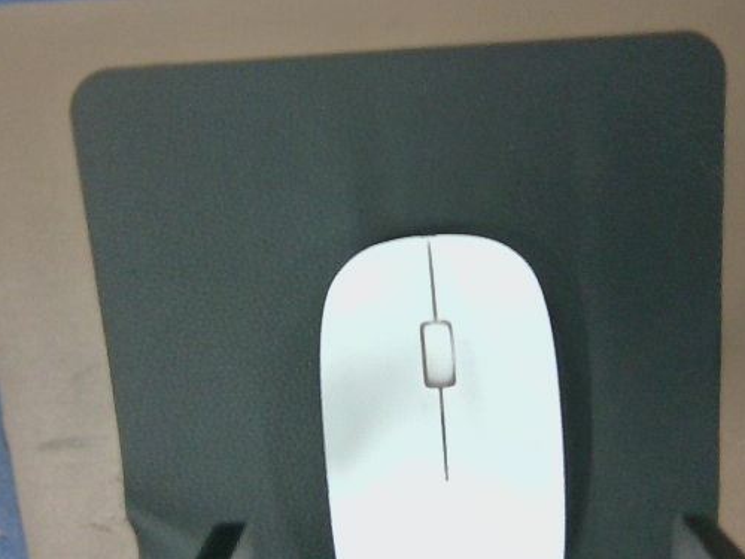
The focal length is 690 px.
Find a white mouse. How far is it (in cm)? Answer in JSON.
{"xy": [441, 418], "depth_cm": 16.5}
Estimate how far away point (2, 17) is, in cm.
16.6
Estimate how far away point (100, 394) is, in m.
0.18
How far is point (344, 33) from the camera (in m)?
0.17
